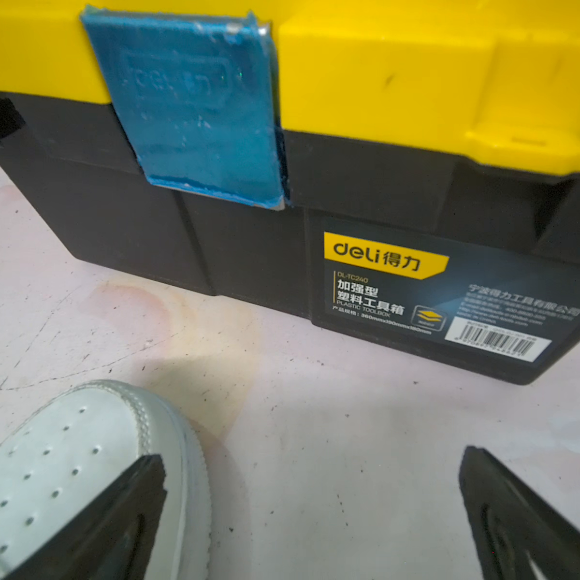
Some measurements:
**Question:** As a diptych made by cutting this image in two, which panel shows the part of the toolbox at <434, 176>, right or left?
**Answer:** right

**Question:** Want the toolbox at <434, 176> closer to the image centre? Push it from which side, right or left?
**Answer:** right

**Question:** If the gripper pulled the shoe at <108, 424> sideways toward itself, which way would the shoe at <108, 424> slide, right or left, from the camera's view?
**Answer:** right

